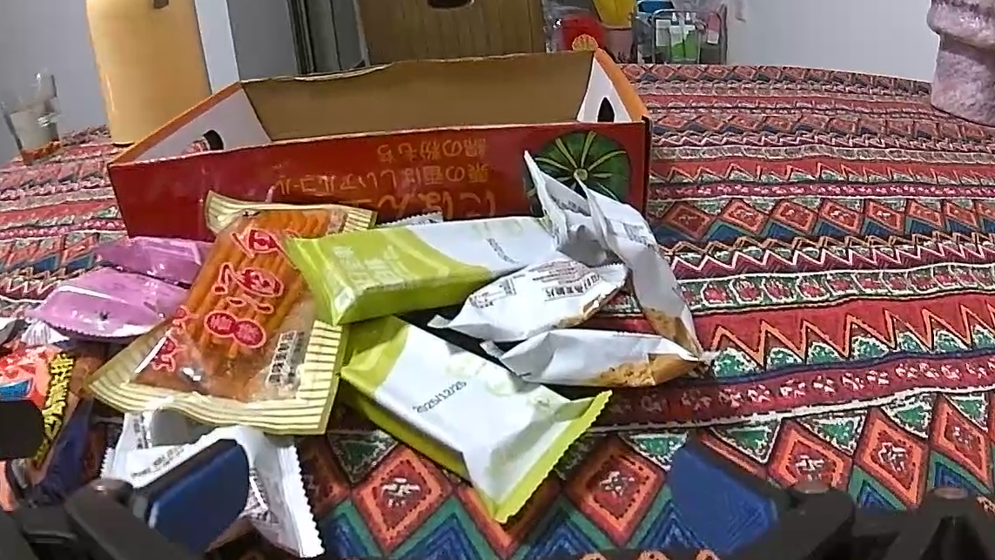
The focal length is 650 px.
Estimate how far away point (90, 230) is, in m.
0.458
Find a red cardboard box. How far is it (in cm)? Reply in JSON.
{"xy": [405, 138], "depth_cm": 33.4}
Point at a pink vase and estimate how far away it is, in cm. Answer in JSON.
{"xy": [971, 71], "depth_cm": 53.6}
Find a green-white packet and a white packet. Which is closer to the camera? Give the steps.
Green-white packet: pixel (501, 433), depth ~ 20.2 cm
White packet: pixel (554, 291), depth ~ 24.9 cm
Depths: 20.2 < 24.9
Closer: green-white packet
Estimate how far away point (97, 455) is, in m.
0.234
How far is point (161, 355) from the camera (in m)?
0.231
